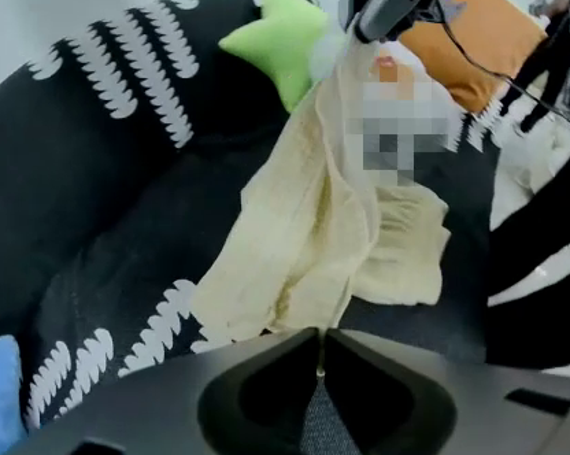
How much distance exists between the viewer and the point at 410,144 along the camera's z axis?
0.285 metres

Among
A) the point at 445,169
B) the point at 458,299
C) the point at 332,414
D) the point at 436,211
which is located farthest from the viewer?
the point at 445,169

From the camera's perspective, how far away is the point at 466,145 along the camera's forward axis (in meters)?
0.298

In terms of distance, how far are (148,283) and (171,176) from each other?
0.187 metres

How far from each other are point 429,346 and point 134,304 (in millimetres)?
318

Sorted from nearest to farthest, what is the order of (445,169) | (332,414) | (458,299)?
1. (332,414)
2. (458,299)
3. (445,169)

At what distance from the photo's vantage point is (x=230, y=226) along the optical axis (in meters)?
0.268

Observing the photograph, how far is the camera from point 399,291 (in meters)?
0.172

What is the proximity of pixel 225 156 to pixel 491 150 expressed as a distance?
1.849ft

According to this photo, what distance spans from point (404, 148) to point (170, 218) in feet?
1.208

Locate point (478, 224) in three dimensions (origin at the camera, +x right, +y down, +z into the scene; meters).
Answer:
(0.268, -0.006, 0.215)

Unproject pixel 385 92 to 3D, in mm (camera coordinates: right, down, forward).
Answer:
(166, -237, 294)

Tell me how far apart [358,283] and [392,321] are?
4.9 centimetres

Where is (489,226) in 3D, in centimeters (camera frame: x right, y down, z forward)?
(29.2, -0.2, 21.3)

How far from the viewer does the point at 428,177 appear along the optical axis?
250 millimetres

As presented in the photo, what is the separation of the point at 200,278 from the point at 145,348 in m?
0.097

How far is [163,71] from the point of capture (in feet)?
0.946

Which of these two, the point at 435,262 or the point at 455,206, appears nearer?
the point at 435,262

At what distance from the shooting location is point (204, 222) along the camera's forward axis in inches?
10.89

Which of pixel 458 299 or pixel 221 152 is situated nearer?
pixel 458 299

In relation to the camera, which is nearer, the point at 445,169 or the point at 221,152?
the point at 445,169

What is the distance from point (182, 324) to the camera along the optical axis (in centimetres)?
19.9

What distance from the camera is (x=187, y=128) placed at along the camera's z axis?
1.191 ft
